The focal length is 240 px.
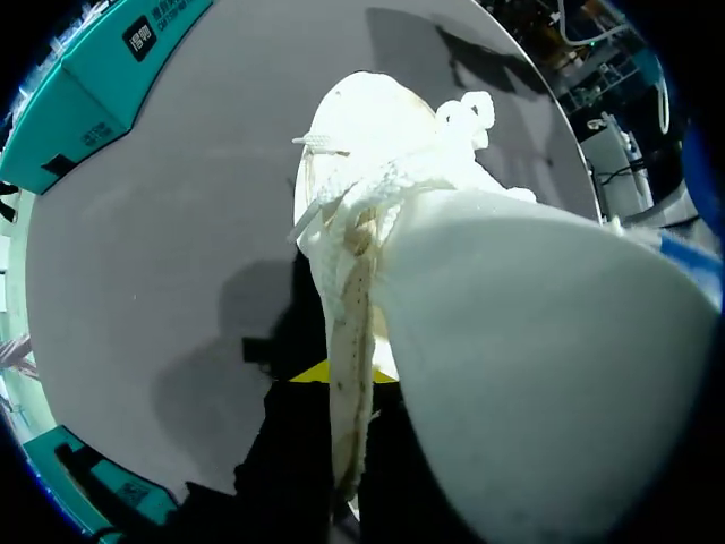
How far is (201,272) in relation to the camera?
0.466 ft

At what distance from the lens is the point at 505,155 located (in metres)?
0.183

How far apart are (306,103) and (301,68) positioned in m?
0.054

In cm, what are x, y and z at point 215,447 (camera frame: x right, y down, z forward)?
(-11.5, 14.5, 13.2)

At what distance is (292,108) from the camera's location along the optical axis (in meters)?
0.158

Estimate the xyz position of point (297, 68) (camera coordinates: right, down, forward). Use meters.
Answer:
(-0.055, -0.191, 0.161)

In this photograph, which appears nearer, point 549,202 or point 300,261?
point 300,261

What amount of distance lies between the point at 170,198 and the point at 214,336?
0.368ft

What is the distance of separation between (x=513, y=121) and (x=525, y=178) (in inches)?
3.17

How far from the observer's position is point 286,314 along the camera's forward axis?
0.149 metres

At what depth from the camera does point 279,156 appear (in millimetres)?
154

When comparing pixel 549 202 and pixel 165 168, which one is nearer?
pixel 165 168

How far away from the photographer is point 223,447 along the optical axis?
133 mm

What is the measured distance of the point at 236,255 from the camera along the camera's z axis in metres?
0.146

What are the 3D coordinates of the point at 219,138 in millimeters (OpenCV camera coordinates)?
(-109, -106, 148)

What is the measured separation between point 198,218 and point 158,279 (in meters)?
0.058

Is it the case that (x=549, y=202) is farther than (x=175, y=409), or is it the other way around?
(x=549, y=202)

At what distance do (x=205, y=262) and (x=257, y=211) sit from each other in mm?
51

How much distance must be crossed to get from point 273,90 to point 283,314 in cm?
18.8

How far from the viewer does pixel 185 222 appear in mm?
142

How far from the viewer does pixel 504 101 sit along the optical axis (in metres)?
0.194
